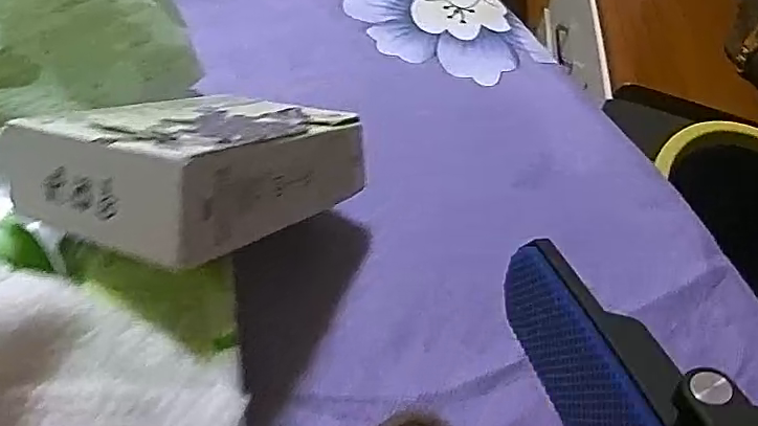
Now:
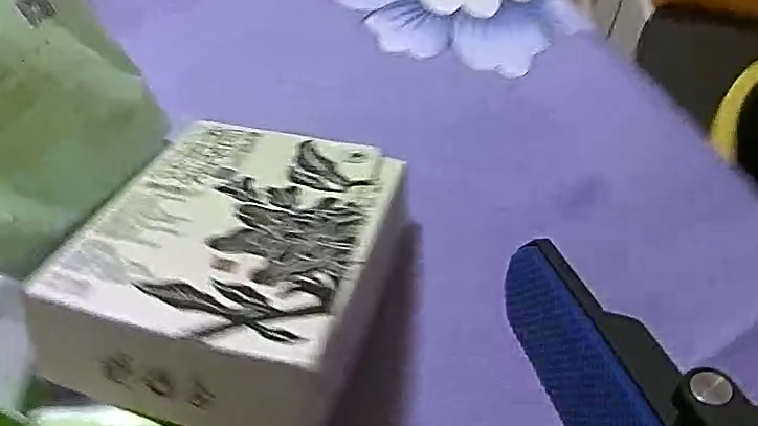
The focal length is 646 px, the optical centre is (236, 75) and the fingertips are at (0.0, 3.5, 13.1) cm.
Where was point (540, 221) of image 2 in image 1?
[498, 189]
